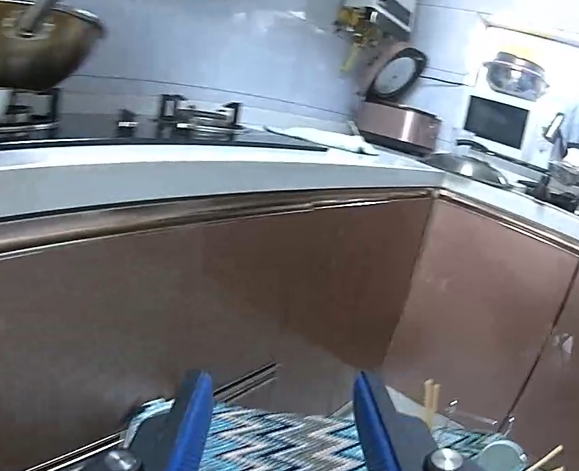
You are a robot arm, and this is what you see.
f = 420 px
**What's the camera depth reading for the spot at (495, 446)? Roughly is fine. Spell it out.**
Thirty-seven centimetres.

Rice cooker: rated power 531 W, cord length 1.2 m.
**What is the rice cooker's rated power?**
531 W

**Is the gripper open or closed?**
The gripper is open.

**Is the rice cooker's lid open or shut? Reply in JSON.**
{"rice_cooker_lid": "open"}

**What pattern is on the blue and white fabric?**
Zigzag stripes

**Next, the distance between the point at (511, 198) and the spot at (495, 446). Roughly is fine. Spell it out.**
Eighty centimetres.

